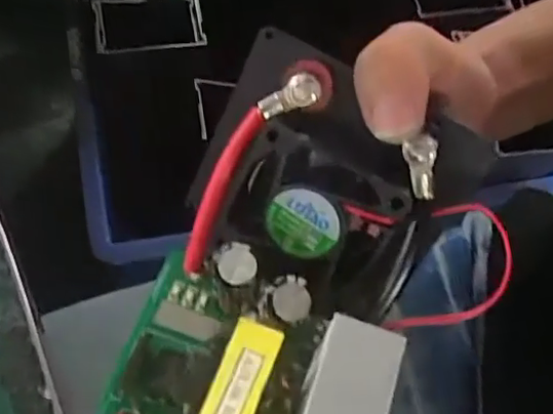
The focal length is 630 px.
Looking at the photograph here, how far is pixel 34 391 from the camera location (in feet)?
0.754

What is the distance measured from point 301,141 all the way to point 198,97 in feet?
1.263

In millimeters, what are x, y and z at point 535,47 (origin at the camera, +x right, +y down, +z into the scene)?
(124, -77, 306)

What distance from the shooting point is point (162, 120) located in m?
0.612

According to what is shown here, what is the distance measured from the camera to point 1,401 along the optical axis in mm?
227

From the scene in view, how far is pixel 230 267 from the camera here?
21.6 centimetres

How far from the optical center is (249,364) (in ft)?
0.624

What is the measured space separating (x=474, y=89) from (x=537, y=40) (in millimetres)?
70

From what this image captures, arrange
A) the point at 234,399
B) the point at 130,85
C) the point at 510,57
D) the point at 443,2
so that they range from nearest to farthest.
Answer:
the point at 234,399 < the point at 510,57 < the point at 130,85 < the point at 443,2

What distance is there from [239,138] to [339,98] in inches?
1.60

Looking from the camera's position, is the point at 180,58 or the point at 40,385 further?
the point at 180,58

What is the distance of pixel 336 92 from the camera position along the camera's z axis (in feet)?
0.776

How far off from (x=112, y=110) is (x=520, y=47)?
0.394m

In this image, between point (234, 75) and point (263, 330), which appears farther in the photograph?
point (234, 75)

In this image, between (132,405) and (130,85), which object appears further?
(130,85)

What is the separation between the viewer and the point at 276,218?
239 millimetres

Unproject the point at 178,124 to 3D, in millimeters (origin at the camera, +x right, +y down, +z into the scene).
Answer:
(-99, -83, 620)

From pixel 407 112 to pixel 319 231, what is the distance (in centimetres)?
5.4

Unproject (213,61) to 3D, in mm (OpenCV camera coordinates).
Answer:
(-62, -143, 612)

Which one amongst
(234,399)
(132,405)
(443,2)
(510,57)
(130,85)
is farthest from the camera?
(443,2)

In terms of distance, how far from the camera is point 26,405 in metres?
0.228

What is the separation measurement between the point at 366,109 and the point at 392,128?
0.012 m

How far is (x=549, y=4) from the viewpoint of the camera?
1.100 ft
